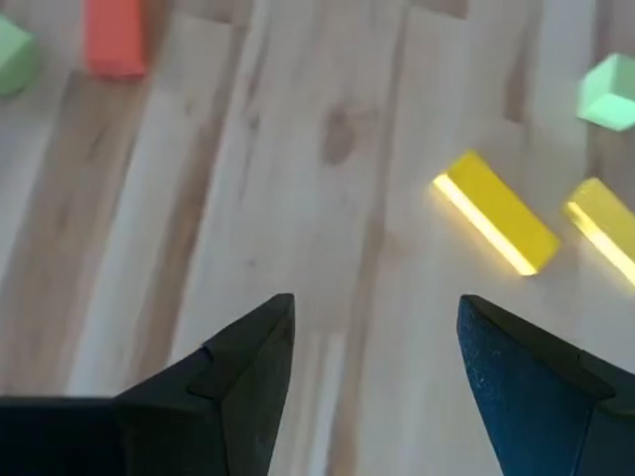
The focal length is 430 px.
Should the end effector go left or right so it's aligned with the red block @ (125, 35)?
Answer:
left
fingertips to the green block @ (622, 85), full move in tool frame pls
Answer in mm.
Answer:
153 millimetres right / 57 millimetres up / 170 millimetres forward
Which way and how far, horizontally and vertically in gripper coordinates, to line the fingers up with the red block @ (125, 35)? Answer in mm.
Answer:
130 millimetres left / 82 millimetres up
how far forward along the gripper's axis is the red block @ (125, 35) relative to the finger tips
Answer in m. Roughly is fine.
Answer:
0.16 metres
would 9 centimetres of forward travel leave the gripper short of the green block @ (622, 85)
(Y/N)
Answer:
Y
